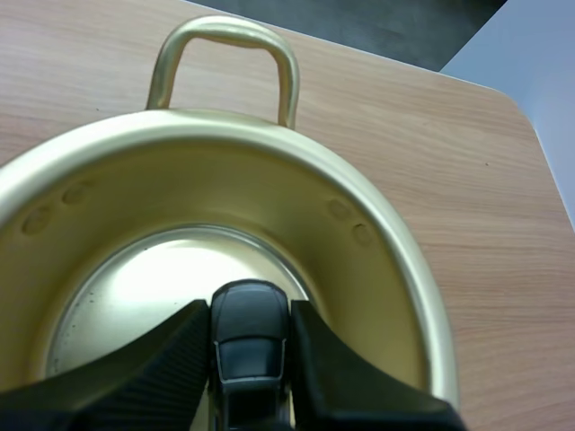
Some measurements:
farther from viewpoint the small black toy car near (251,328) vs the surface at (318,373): small black toy car near (251,328)
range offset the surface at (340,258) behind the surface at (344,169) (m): 0.022
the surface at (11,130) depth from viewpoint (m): 0.171
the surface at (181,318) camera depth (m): 0.099
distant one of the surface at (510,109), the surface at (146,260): surface at (510,109)
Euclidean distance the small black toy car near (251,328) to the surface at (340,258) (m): 0.073
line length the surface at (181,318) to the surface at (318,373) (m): 0.049
